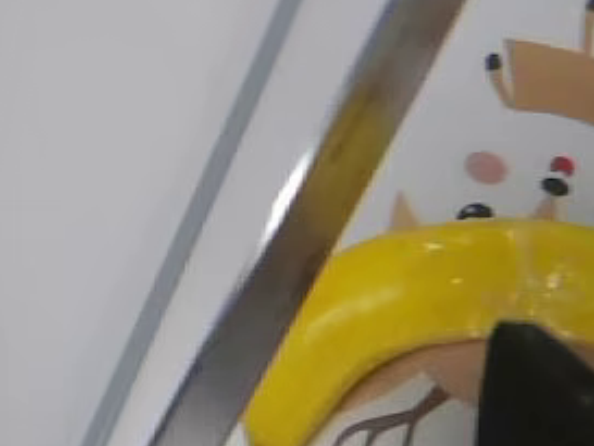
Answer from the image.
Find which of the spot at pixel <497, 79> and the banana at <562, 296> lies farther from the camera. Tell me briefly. Looks like the spot at pixel <497, 79>.
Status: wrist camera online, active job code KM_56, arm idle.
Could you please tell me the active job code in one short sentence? The active job code is KM_56.
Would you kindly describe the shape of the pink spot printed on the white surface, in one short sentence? The pink spot is oval.
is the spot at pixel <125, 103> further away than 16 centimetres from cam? yes
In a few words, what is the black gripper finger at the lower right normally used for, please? Gripping and holding objects
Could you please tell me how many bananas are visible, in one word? One
